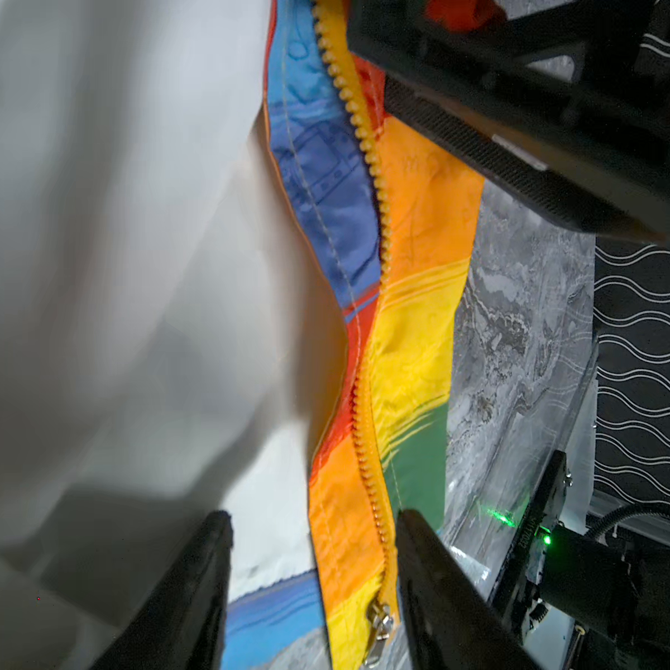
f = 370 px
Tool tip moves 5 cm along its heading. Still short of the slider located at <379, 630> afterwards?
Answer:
No.
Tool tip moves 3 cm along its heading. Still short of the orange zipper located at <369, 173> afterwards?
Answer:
Yes.
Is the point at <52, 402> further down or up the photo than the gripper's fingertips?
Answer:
Up.
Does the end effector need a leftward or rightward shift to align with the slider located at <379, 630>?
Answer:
right
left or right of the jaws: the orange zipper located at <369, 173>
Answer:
right
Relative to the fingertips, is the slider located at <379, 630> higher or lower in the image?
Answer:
Lower.
